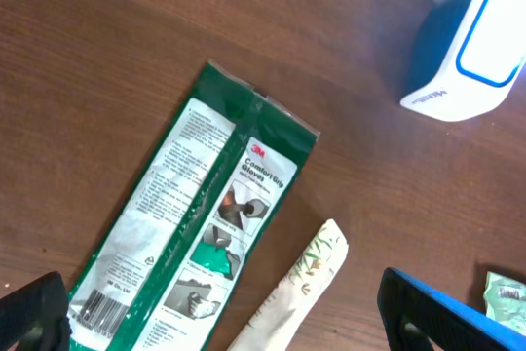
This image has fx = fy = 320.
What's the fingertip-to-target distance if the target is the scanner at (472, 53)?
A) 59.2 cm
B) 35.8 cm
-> B
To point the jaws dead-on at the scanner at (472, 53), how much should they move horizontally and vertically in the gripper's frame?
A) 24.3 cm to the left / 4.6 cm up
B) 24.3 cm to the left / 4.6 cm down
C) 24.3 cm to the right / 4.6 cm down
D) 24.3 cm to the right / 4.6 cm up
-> D
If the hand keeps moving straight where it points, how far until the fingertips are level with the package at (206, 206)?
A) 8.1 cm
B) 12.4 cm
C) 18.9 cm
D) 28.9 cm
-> C
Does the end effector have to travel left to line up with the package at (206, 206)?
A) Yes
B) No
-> A
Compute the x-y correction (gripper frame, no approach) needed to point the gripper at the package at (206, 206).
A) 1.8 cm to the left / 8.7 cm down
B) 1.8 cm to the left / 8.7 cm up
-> A
